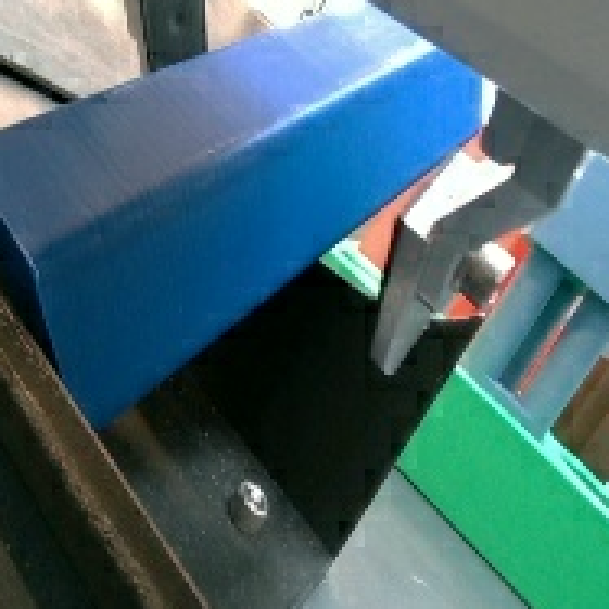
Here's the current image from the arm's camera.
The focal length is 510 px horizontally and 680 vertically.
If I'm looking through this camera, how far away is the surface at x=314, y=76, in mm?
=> 133 millimetres
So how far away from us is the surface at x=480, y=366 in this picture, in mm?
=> 279 millimetres
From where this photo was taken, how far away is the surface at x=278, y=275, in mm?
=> 120 millimetres
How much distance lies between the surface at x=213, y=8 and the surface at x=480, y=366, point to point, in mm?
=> 421 millimetres
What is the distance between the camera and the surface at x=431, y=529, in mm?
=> 246 millimetres
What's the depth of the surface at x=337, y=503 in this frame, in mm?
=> 153 millimetres
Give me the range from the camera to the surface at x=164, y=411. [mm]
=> 146 millimetres
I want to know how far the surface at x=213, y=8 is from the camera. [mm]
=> 543 millimetres
